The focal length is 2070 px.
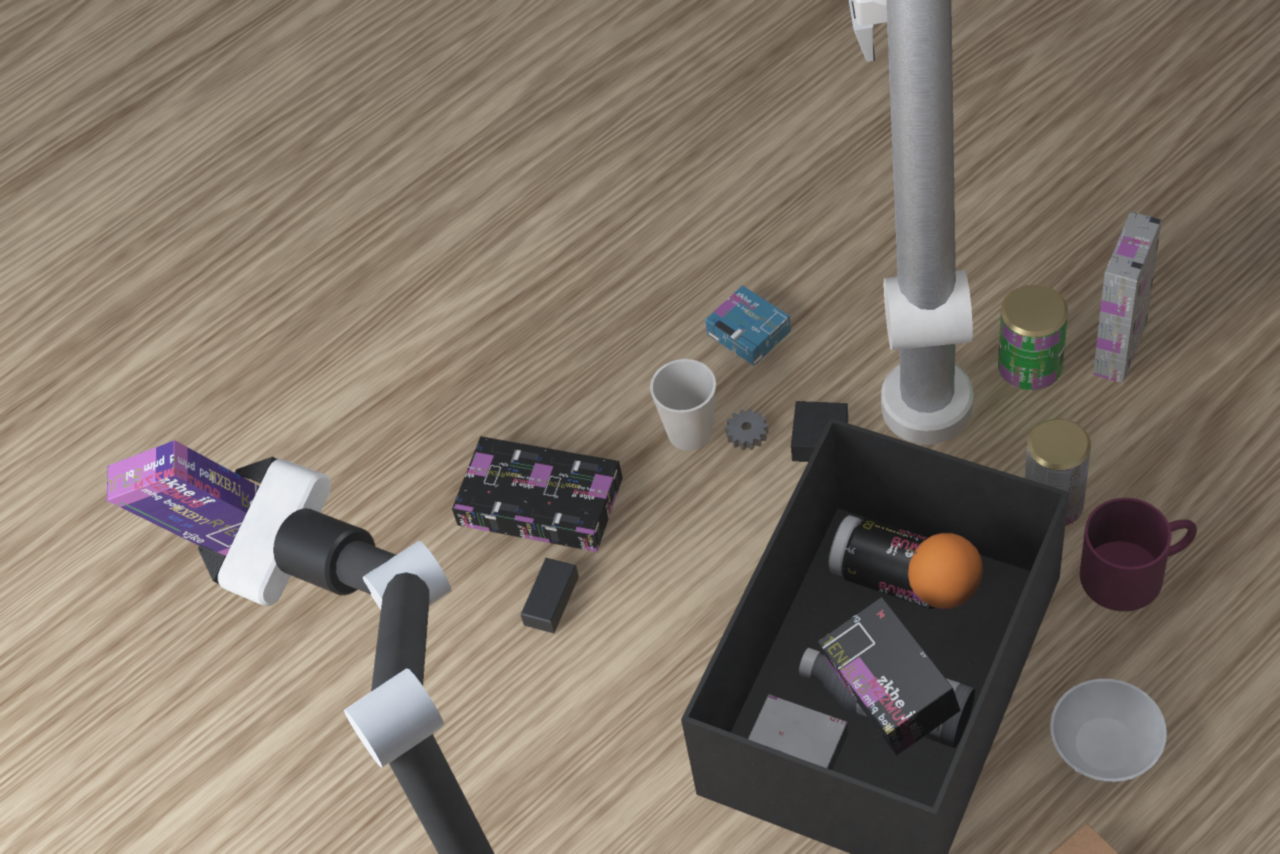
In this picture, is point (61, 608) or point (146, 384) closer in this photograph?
point (61, 608)

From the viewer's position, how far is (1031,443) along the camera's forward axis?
2184 mm

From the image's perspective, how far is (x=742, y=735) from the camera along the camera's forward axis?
7.079ft

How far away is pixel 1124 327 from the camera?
228.1 centimetres

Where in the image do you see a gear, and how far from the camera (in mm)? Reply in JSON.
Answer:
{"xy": [744, 423], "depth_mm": 2374}

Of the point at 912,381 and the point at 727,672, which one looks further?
the point at 912,381

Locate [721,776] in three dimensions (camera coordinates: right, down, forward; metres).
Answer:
(0.081, 0.349, 2.059)

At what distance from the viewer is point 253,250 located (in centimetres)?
262.7

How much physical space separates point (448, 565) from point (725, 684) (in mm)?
398

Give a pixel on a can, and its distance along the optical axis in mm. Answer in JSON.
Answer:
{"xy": [1032, 337], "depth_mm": 2284}

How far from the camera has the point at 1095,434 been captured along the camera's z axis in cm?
232.7

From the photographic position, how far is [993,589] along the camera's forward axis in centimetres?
222.4

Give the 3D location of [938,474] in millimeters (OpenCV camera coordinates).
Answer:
(312, 50, 2159)

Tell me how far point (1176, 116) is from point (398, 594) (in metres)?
1.307

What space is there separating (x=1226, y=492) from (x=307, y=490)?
1013 millimetres

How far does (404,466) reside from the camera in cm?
240.7

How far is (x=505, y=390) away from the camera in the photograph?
2.455 m

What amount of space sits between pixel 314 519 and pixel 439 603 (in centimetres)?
42.5

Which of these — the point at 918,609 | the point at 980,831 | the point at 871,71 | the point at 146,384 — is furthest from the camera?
the point at 871,71
